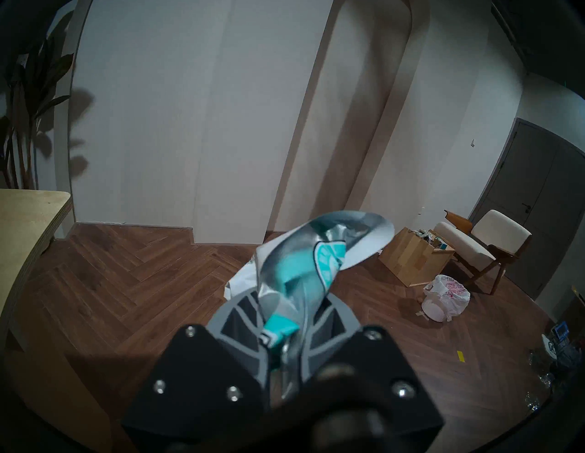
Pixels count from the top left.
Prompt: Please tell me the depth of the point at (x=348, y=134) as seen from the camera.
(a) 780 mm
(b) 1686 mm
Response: (b)

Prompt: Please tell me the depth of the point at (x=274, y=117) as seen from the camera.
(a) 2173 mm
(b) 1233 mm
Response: (b)

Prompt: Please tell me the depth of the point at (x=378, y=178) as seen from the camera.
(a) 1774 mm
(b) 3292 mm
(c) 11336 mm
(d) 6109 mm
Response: (a)

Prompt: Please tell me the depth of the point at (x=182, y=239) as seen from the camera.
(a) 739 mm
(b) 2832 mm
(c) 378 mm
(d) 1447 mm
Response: (d)

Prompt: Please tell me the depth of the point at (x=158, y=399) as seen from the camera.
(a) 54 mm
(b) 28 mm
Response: (a)

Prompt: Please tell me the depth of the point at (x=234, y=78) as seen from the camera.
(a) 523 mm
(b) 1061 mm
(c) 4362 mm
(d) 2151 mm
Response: (b)

